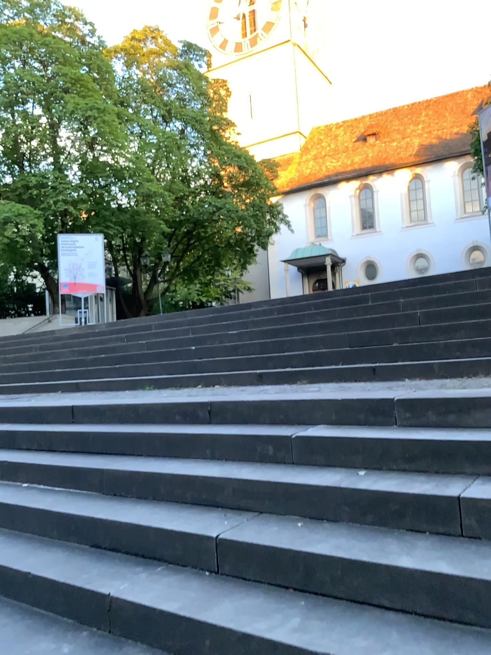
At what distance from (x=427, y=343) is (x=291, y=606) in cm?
321

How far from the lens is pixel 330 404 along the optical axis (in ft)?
10.1

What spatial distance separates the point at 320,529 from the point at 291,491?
0.90 ft

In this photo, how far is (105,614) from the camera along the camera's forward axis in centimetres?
207

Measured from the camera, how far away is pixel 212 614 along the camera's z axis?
5.85ft

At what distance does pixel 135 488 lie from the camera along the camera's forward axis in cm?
289

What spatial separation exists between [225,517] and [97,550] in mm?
628

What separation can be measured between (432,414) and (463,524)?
818 millimetres

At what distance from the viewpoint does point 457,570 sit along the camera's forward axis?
5.40 feet

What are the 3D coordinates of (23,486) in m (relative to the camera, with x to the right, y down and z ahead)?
(-1.30, 0.97, 3.21)

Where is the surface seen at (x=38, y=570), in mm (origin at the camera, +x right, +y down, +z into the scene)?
(-881, 1069, 2338)

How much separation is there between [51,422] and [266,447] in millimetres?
2086

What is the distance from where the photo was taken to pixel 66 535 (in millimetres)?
2699

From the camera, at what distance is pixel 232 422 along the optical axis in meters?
3.31

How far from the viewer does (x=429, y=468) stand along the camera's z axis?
228 centimetres

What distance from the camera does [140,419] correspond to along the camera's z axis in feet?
12.5

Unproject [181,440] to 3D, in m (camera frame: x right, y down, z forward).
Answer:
(-0.37, 0.71, 3.26)

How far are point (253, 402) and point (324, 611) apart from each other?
1688mm
